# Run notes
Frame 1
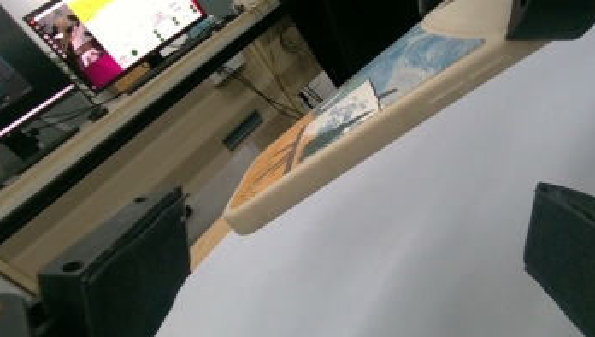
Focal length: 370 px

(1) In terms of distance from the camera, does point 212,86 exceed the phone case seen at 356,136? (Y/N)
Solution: Y
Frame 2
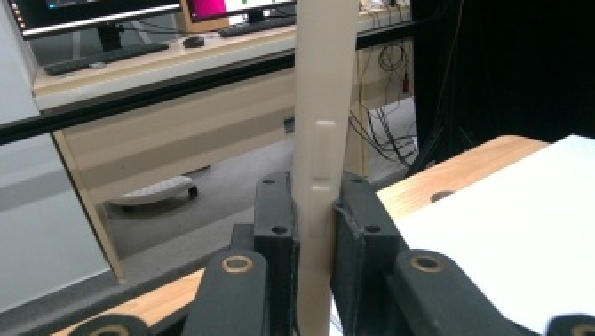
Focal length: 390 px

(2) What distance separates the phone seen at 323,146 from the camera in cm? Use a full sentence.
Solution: The range from the camera to the phone seen at 323,146 is 8.7 cm.
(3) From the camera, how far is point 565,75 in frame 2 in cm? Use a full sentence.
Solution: Looking through the camera, point 565,75 in frame 2 is about 129.9 cm away.
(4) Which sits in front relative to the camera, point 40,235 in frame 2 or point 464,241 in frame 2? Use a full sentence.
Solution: Of the two, point 40,235 in frame 2 and point 464,241 in frame 2, the one nearest the camera is point 464,241 in frame 2.
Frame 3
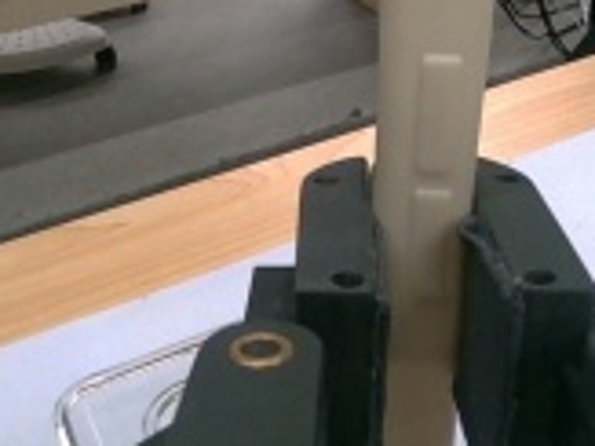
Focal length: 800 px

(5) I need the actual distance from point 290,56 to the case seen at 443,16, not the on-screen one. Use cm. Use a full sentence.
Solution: The distance separating point 290,56 and the case seen at 443,16 is roughly 180.4 cm.
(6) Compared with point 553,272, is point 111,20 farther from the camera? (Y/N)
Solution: Y
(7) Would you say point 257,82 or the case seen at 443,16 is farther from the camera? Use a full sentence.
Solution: Seen from the camera, of point 257,82 and the case seen at 443,16 the further one is point 257,82.
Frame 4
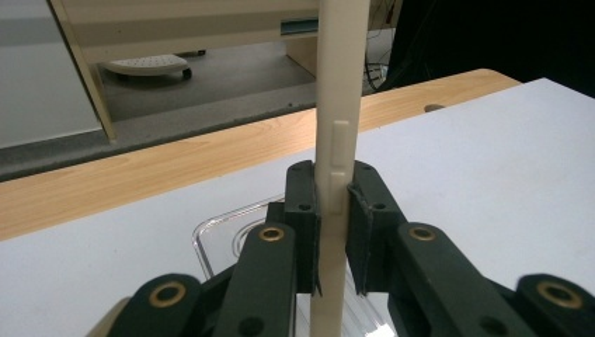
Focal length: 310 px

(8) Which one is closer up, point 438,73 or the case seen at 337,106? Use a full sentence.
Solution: For point 438,73 versus the case seen at 337,106, closer to the camera is the case seen at 337,106.
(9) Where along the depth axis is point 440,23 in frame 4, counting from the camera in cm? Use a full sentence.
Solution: Measured from the camera, point 440,23 in frame 4 is 129.6 cm away.
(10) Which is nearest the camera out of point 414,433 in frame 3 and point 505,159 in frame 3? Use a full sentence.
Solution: In the comparison between point 414,433 in frame 3 and point 505,159 in frame 3, the closer to the camera is point 414,433 in frame 3.
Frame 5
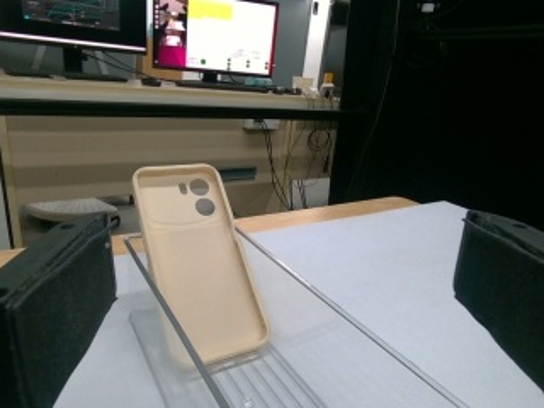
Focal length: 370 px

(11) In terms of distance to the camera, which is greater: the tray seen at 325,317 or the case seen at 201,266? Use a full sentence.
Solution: Comparing the tray seen at 325,317 with the case seen at 201,266, the object at greater depth is the case.
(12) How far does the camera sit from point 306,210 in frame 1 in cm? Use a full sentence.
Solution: The estimated depth of point 306,210 in frame 1 from the camera is 37.9 cm.
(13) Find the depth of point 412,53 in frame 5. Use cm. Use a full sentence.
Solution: The distance from the camera to point 412,53 in frame 5 is 149.6 cm.
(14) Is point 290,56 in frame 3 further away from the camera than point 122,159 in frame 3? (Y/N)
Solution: Y
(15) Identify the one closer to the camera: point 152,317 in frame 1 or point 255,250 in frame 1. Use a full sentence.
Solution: Of point 152,317 in frame 1 and point 255,250 in frame 1, the camera is closer to point 152,317 in frame 1.
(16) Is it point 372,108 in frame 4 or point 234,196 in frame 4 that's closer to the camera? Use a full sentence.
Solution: Of point 372,108 in frame 4 and point 234,196 in frame 4, the lower depth value goes to point 234,196 in frame 4.
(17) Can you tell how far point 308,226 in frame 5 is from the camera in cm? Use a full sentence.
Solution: Point 308,226 in frame 5 is at a depth of 54.4 cm.
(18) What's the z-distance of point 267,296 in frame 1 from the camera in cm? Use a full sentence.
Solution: Looking through the camera, point 267,296 in frame 1 is about 31.3 cm away.
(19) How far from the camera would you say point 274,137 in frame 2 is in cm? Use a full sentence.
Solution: Point 274,137 in frame 2 has a depth from the camera of 156.9 cm.
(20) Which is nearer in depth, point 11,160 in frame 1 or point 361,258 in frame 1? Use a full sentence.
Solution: Looking at point 11,160 in frame 1 and point 361,258 in frame 1, the camera sits closer to point 361,258 in frame 1.
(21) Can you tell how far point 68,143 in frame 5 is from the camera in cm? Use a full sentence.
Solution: The z-distance from the camera to point 68,143 in frame 5 is 124.3 cm.
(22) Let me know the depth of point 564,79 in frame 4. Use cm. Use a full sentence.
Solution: Looking through the camera, point 564,79 in frame 4 is about 107.6 cm away.
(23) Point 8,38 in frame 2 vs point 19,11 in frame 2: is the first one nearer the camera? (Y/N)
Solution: Y
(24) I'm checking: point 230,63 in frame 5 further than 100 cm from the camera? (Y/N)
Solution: Y
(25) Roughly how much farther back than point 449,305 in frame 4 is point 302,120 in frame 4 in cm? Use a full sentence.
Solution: The additional distance from the camera to point 302,120 in frame 4, beyond point 449,305 in frame 4, is 35.4 cm.
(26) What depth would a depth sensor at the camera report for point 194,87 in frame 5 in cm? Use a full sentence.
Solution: Along the camera's viewing axis, point 194,87 in frame 5 is 168.4 cm out.
